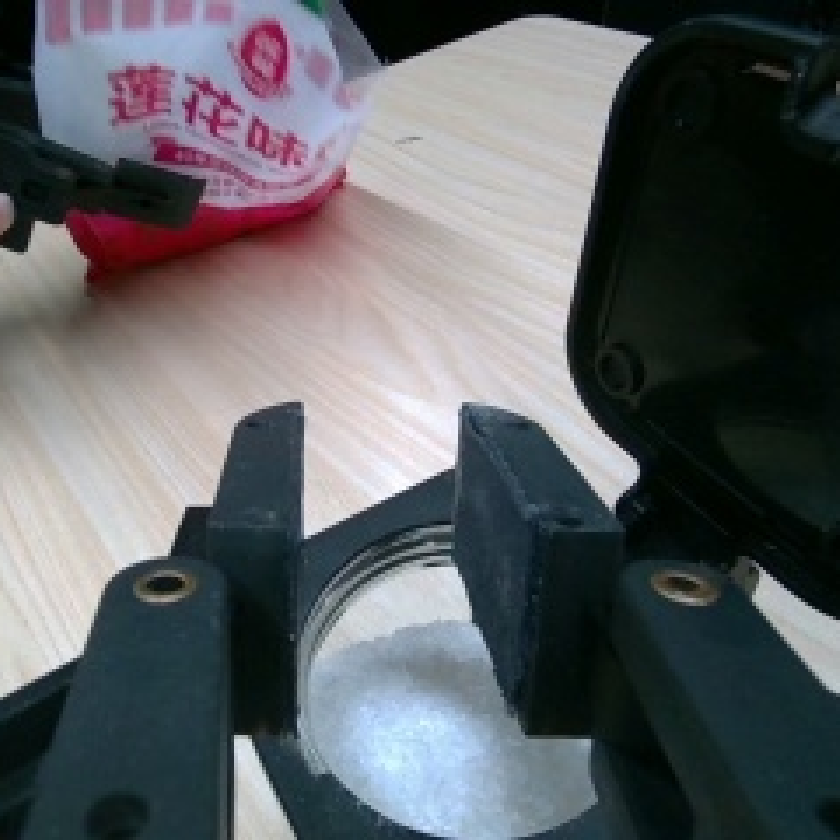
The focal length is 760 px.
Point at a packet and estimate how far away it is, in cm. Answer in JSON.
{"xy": [211, 89], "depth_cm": 29.5}
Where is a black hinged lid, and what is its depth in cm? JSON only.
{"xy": [817, 337], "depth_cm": 10.2}
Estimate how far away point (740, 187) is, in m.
0.106
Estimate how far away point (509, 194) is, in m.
0.398
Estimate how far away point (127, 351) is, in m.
0.343
